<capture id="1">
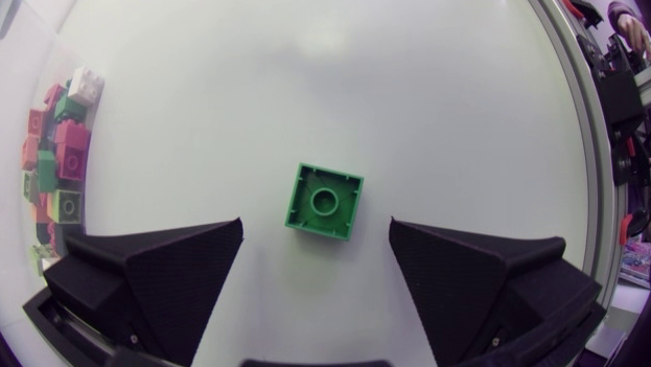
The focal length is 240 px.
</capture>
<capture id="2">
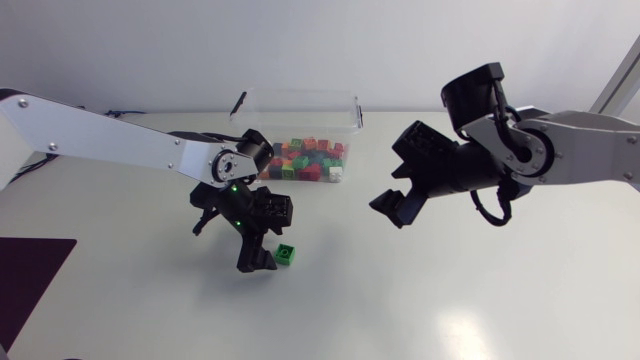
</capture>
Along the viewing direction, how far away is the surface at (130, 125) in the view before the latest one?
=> Looks like 14.1 centimetres.
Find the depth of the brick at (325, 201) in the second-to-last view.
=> Looks like 11.8 centimetres.
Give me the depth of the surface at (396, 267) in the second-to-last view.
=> I'd say 13.0 centimetres.
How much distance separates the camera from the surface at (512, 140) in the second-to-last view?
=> I'd say 13.2 centimetres.
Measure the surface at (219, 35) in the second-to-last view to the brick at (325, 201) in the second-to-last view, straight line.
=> About 14.9 centimetres apart.
